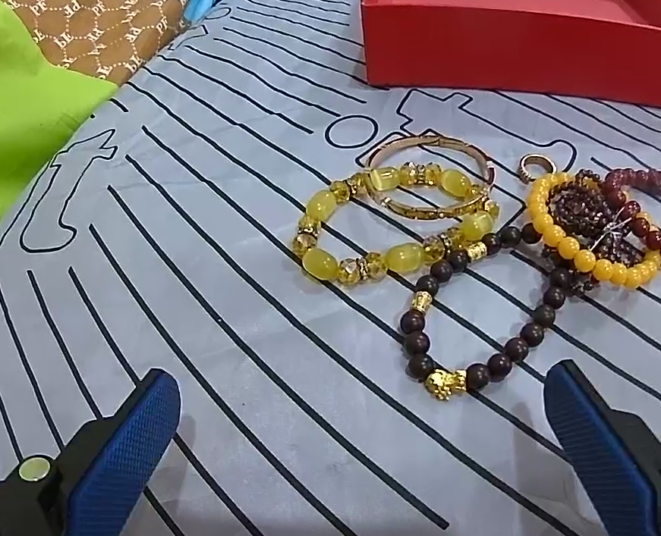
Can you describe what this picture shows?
Several beaded bracelets, a gold-coloured bangle and a ring lie on a pale sheet with black lines, near a red box, with two blue gripper fingers in the foreground.

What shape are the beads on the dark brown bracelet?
Most of the dark brown beads are round.

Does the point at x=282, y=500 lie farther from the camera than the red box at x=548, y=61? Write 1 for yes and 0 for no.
0

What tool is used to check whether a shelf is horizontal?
A spirit level

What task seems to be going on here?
Probably picking up jewellery

